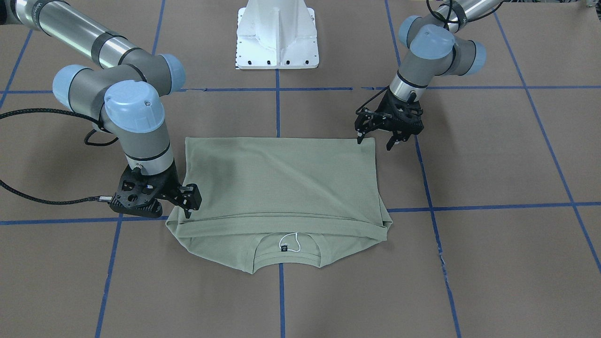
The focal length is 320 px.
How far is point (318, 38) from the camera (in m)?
1.076
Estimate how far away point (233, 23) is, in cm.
110.9
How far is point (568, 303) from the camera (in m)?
0.777
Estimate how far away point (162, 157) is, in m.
0.556
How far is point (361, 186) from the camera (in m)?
0.856
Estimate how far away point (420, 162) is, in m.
0.919
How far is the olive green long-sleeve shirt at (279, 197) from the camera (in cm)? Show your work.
Physical size ≈ 32.7 cm
Edge pixels: (279, 137), (279, 257)
Apparent size = 257 − 137 = 120 px
Distance from the camera = focal length × physical size ÷ apparent size = 320 × 32.7 ÷ 120 = 87.2 cm
